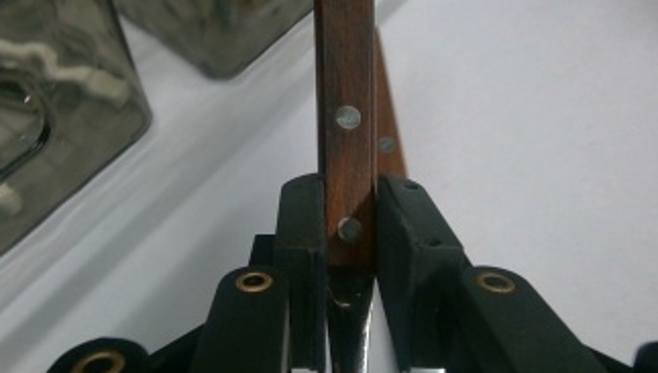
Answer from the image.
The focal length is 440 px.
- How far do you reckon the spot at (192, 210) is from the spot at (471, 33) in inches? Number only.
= 6.0
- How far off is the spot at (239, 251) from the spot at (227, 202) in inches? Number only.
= 0.7
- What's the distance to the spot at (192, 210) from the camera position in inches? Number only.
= 6.1
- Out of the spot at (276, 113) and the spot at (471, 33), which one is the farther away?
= spot at (471, 33)
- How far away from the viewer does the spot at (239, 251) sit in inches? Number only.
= 6.0
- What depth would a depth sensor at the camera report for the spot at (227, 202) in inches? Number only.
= 6.2
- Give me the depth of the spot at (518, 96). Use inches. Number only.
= 7.8
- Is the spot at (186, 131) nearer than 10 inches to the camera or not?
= Yes
